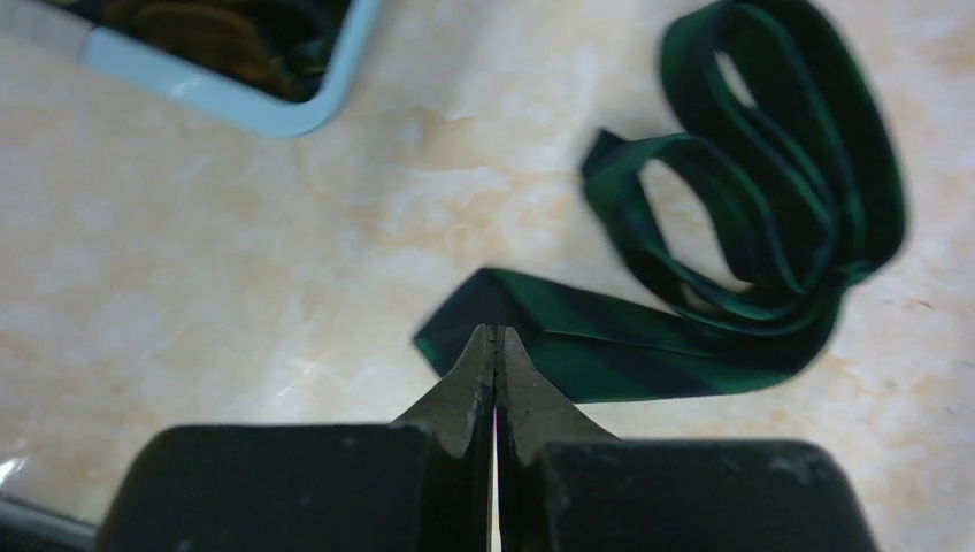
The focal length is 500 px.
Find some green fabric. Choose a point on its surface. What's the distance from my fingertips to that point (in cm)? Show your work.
Where the fingertips would meet: pixel (495, 340), depth: about 14.9 cm
Green fabric: pixel (783, 161), depth: about 23.7 cm
Forward = object depth - fingertip depth = 23.7 - 14.9 = 8.8 cm
Right of the fingertips: about 13.9 cm
Down from the fingertips: about -7.4 cm
Straight-line distance = sqrt(forward^2 + right^2 + down^2) = sqrt(8.8^2 + 13.9^2 + (-7.4)^2) = 18.0 cm
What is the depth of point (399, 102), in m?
0.23
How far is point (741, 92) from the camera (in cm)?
25.1
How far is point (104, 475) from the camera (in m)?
0.23
